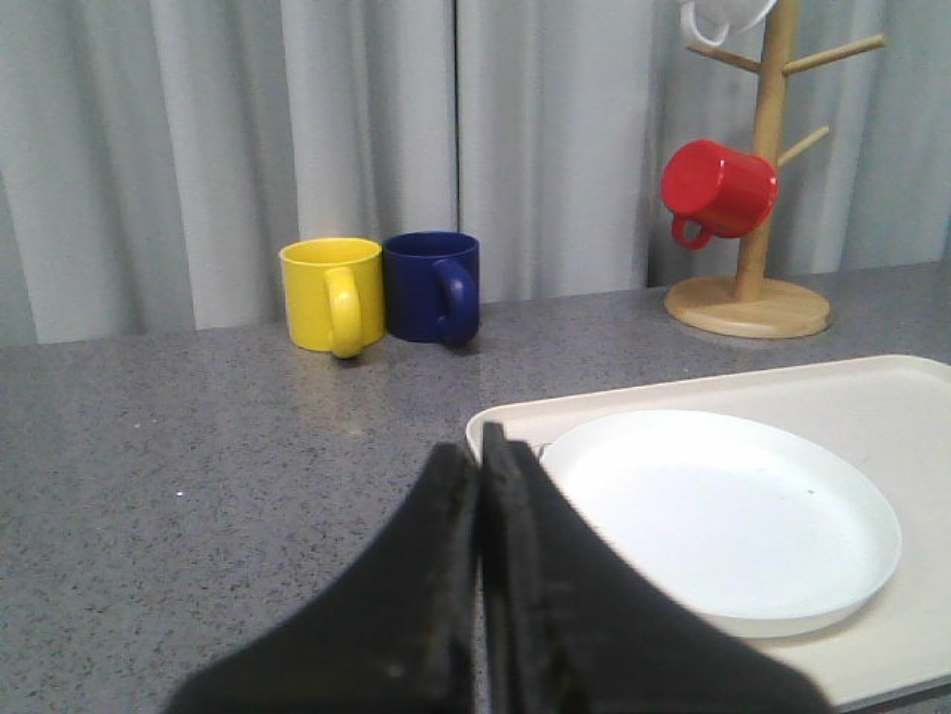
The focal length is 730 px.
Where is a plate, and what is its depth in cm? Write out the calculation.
Pixel: (745, 519)
Edge pixels: (589, 422), (868, 598)
Size in the image = √((868 − 589)² + (598 − 422)²) = 330 px
True size ≈ 18.1 cm
Distance from the camera = focal length × true size / size in the image = 730 × 18.1 / 330 = 40.0 cm
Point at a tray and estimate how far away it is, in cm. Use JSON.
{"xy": [877, 409], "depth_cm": 51.7}
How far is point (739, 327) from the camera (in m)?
0.650
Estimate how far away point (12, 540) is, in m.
0.401
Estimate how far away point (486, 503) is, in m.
0.110
